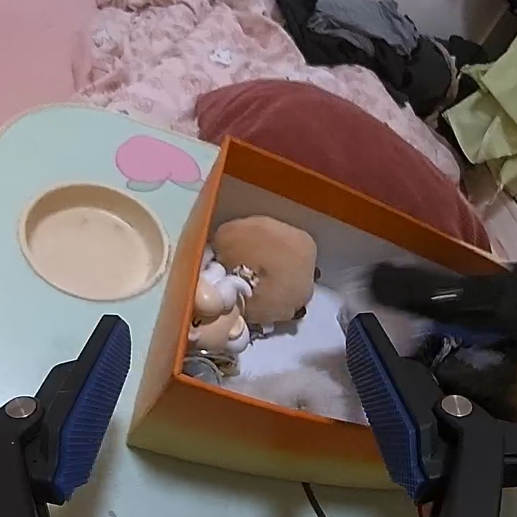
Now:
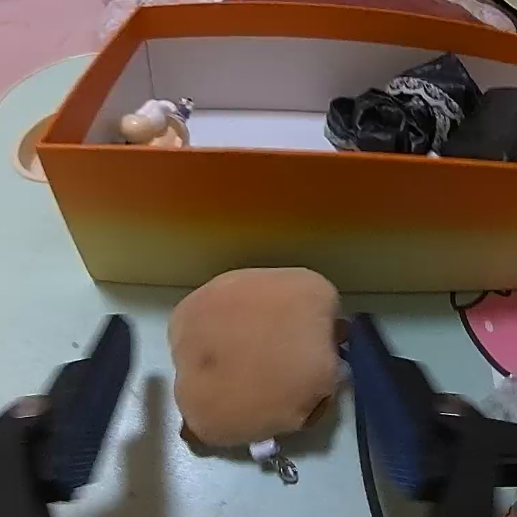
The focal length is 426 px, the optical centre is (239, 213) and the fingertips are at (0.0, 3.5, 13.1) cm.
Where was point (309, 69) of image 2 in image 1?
[336, 244]
